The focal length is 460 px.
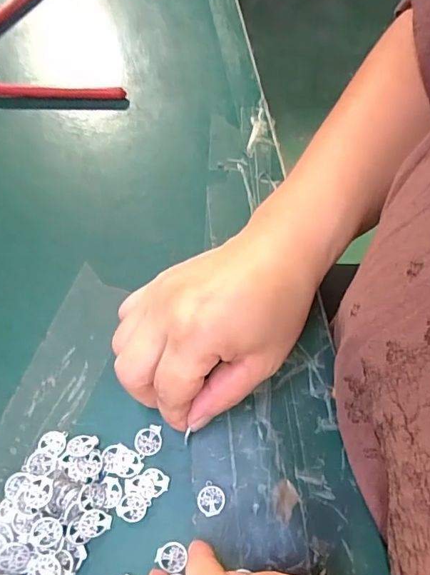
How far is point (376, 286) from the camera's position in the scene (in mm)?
191

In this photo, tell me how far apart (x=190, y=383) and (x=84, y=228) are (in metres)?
0.157

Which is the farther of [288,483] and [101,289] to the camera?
[101,289]

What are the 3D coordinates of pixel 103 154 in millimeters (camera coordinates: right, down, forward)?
(-80, -93, 351)

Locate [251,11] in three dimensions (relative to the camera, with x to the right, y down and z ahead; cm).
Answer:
(11.3, -81.7, 149.9)

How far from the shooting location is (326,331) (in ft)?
0.918

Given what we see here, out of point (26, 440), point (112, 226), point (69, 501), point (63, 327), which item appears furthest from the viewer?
point (112, 226)

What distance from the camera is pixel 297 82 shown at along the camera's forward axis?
143.5 centimetres

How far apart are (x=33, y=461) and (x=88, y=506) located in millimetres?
41

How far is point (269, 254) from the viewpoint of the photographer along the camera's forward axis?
0.731ft

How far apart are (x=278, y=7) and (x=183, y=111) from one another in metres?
1.384

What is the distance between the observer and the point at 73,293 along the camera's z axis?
29.9cm

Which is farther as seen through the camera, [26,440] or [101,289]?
[101,289]

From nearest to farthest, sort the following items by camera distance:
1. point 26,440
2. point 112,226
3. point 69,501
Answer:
point 69,501 → point 26,440 → point 112,226

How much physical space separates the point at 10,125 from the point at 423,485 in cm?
35.5

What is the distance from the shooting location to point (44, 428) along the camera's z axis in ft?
0.855

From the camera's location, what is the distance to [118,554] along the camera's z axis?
0.229m

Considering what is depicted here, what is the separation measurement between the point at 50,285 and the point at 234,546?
19.3 centimetres

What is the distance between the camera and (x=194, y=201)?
1.081ft

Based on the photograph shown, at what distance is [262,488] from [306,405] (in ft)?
0.177

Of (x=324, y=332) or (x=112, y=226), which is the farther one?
(x=112, y=226)

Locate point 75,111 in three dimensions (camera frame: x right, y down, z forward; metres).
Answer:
(-0.102, -0.126, 0.363)

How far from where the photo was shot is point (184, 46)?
0.394 meters
